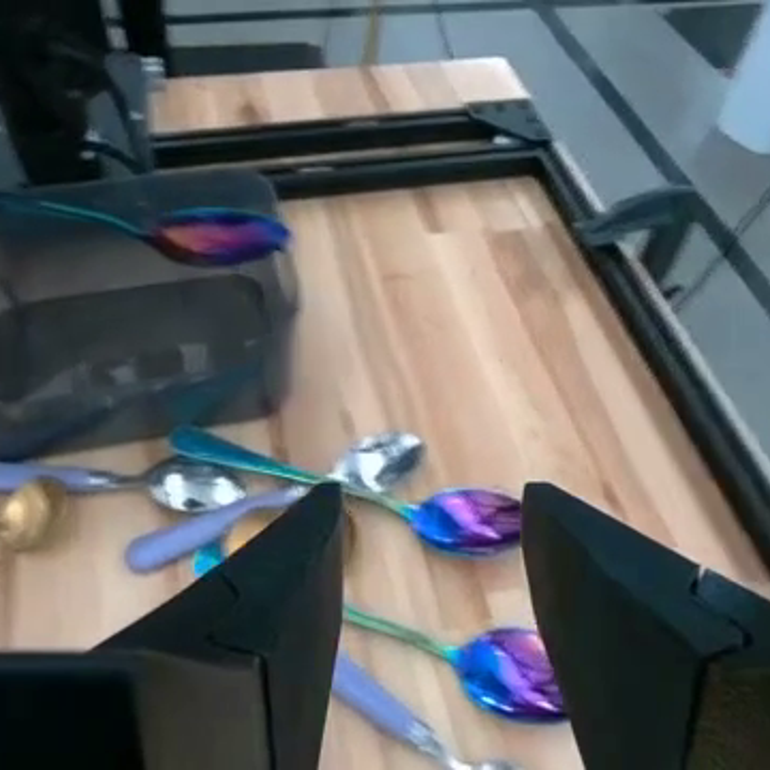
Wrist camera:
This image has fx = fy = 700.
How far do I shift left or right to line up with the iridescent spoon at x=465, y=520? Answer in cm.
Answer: 3.4 cm right
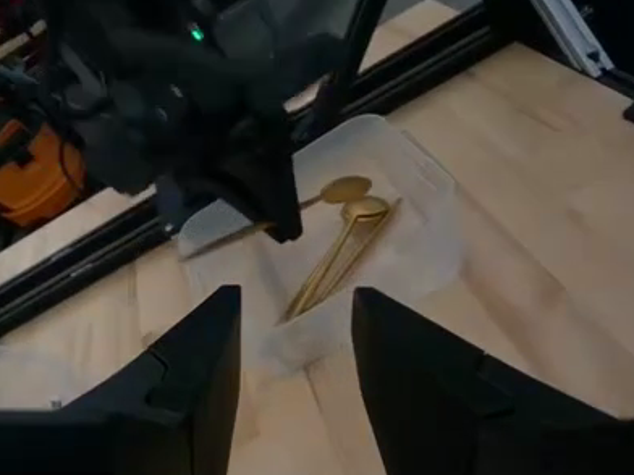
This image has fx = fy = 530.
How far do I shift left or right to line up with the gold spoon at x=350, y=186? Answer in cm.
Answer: 7.5 cm right
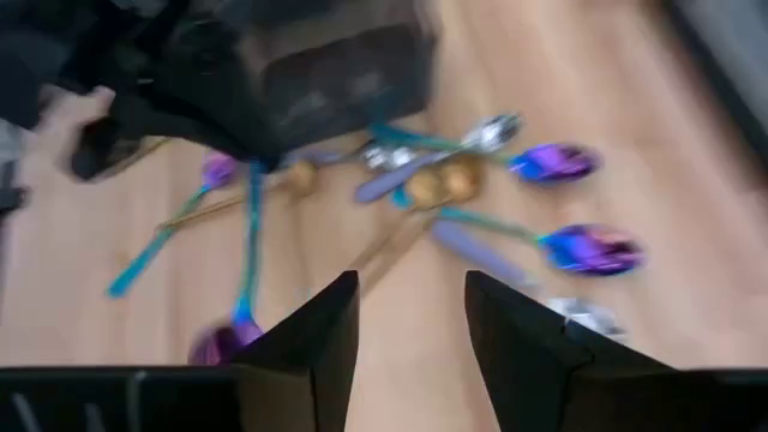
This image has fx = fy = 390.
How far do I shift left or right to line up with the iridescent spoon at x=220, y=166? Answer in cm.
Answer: 17.4 cm left
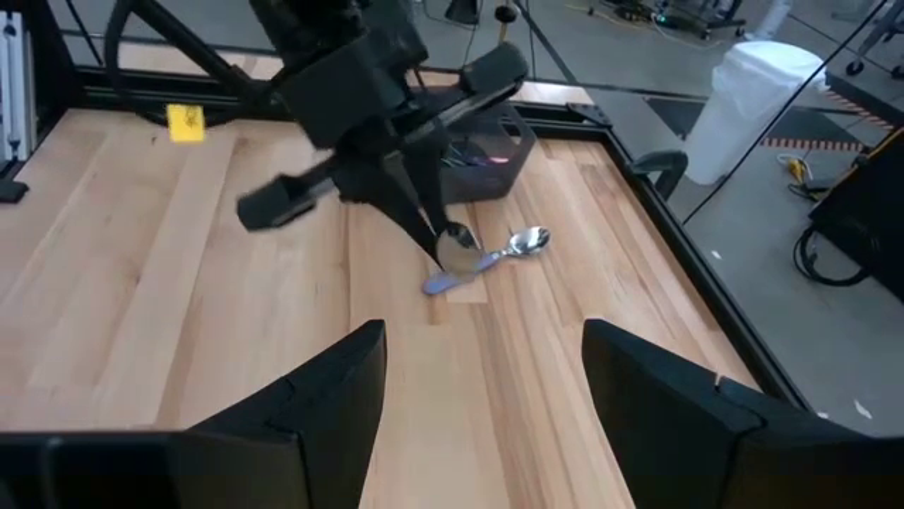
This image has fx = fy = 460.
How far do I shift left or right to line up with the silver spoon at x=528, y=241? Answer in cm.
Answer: 7.9 cm right
